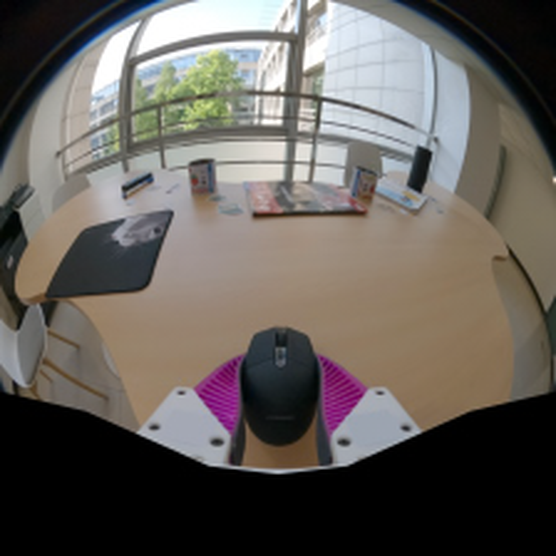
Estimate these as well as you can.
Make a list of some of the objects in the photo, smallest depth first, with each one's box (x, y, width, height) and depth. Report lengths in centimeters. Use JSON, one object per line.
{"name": "black mouse pad", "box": [47, 211, 127, 87], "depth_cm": 31.7}
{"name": "board game box", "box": [243, 181, 124, 35], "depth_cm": 49.3}
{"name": "black cylindrical speaker", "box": [407, 146, 25, 48], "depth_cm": 63.6}
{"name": "white chair", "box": [343, 141, 39, 45], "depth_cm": 132.6}

